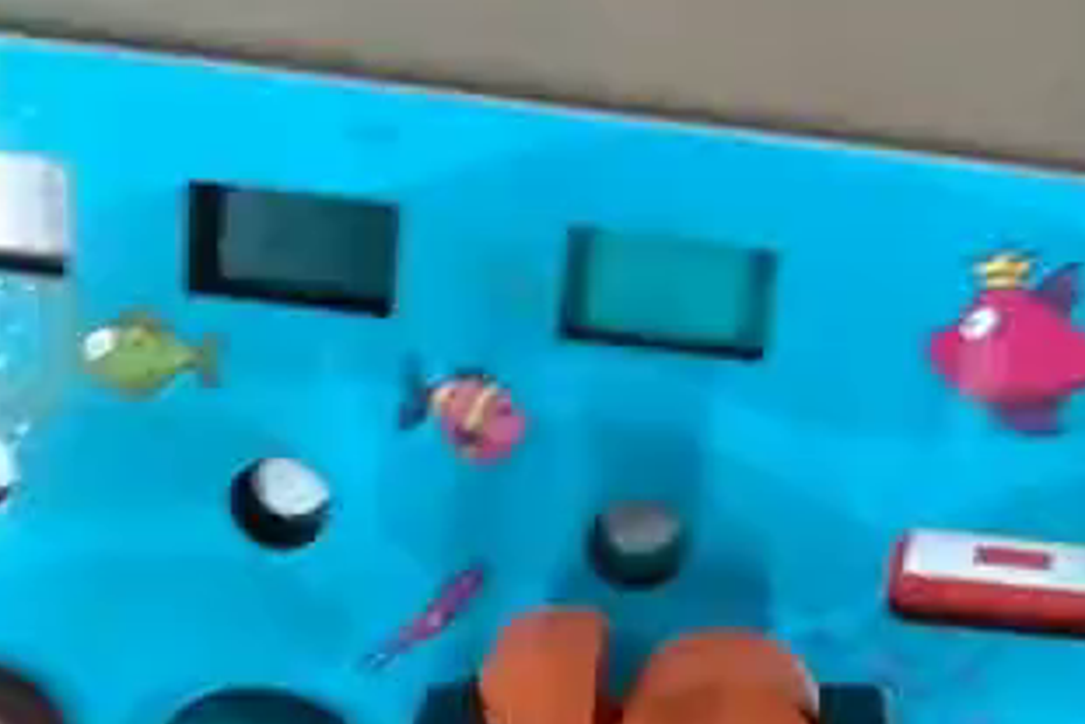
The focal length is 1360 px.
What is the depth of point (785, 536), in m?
0.178
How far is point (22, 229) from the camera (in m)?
0.169
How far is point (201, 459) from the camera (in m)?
0.175
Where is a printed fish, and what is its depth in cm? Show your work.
Pixel: (131, 358)
Endpoints: (82, 355), (218, 355)
Span in pixels = 218 − 82 = 136 px
Actual span ≈ 1.7 cm
Distance = focal length × actual span ÷ span in pixels = 1360 × 1.7 ÷ 136 = 17.0 cm
